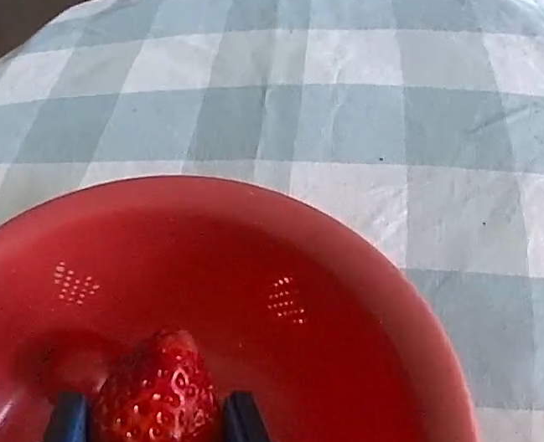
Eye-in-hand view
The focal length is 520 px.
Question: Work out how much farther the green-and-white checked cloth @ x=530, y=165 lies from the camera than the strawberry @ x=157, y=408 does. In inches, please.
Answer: The green-and-white checked cloth @ x=530, y=165 is 4.7 inches farther back.

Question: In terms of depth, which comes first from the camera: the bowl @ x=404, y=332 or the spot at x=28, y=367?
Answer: The bowl @ x=404, y=332 is closest.

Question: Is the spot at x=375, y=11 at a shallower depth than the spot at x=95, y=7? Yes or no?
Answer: yes

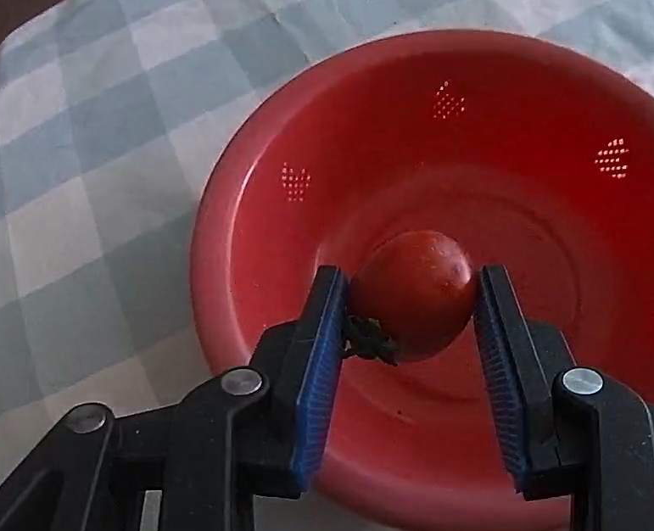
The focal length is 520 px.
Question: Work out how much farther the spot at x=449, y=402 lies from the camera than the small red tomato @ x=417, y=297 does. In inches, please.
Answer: The spot at x=449, y=402 is 3.8 inches farther back.

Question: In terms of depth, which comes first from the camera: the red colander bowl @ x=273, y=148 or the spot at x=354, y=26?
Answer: The red colander bowl @ x=273, y=148 is closest.

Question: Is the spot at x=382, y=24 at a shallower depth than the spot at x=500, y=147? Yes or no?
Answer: no

